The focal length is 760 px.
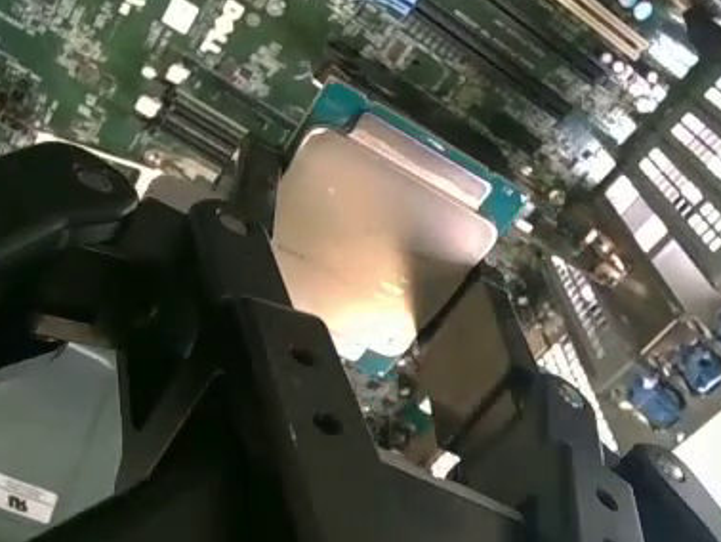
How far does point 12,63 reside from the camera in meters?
0.336

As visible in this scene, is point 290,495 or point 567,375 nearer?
point 290,495

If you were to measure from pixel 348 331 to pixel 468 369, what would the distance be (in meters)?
0.027

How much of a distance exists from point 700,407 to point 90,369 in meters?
0.300

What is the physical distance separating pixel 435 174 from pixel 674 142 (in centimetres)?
24.6

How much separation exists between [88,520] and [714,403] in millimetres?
254

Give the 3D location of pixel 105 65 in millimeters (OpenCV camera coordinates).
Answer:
(-115, -93, 337)

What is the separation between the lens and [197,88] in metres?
0.343

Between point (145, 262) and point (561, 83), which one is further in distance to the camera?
point (561, 83)

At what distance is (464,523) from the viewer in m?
0.085

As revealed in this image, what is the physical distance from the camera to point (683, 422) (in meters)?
0.282

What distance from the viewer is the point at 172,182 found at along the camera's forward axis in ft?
0.409

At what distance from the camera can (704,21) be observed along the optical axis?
29.1 cm

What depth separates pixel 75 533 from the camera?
65mm

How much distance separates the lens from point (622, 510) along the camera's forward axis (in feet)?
0.297

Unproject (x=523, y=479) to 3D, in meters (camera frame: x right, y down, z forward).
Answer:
(0.022, 0.028, 0.101)

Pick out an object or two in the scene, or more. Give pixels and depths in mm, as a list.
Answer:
- cpu (372,241): 141 mm

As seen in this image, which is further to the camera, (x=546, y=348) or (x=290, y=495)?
(x=546, y=348)
